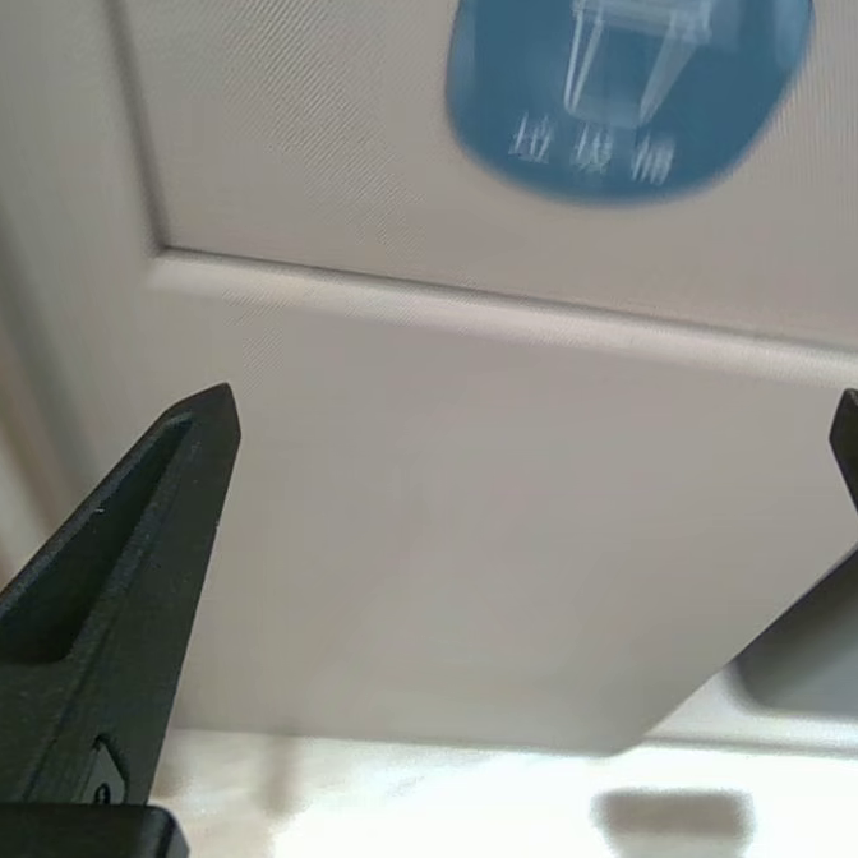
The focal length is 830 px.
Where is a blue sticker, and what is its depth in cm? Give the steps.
Location: (617, 77)
Edge pixels: (447, 91), (784, 91)
Size in pixels = 784 − 447 = 337 px
Real size ≈ 10.0 cm
Depth = focal length × real size / size in pixels = 830 × 10.0 / 337 = 24.6 cm
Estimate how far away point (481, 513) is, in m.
0.433
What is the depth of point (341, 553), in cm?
47.2
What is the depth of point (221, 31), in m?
0.232
